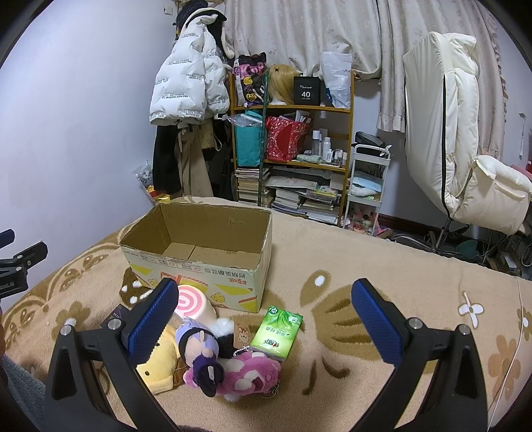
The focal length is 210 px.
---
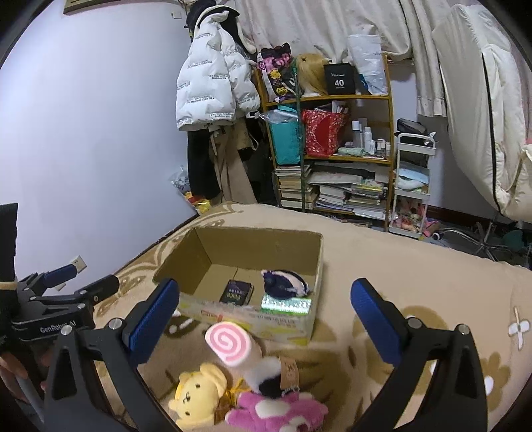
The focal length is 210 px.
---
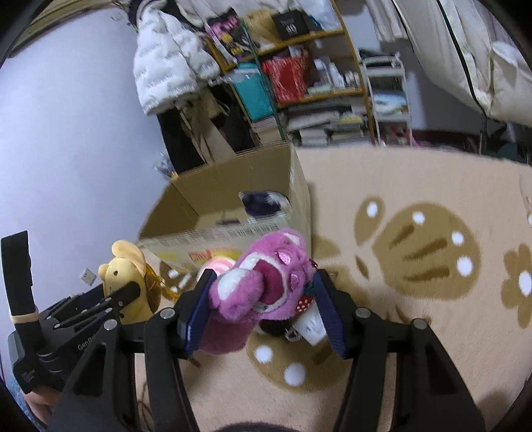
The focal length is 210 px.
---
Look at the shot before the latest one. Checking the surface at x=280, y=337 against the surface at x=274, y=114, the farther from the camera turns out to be the surface at x=274, y=114.
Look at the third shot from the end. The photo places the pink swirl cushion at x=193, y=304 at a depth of 26.2cm.
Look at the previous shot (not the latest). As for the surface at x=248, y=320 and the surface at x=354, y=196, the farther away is the surface at x=354, y=196.
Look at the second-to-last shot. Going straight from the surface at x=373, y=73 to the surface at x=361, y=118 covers 28.2cm.
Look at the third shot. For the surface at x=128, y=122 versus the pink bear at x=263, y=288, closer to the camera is the pink bear at x=263, y=288.
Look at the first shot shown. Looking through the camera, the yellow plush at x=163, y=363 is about 19.6cm away.
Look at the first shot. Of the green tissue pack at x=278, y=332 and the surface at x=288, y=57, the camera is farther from the surface at x=288, y=57.
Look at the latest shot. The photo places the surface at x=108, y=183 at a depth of 99.1cm.
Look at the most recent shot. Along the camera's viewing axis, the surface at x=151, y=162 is 120.8cm out.
